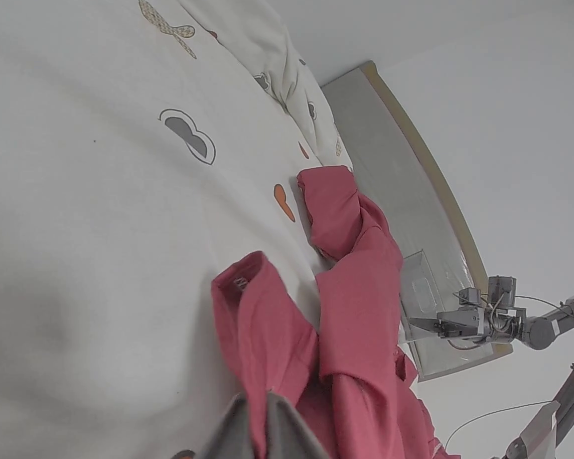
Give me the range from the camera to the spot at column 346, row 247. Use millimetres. 279 mm
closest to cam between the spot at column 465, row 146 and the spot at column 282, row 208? the spot at column 282, row 208
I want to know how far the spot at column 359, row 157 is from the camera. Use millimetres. 1188 mm
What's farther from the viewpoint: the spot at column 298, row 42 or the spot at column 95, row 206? the spot at column 298, row 42
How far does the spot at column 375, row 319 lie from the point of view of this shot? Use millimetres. 157 mm
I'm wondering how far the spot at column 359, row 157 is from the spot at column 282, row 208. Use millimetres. 1046 mm
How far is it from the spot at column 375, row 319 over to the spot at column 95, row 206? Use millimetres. 162 mm
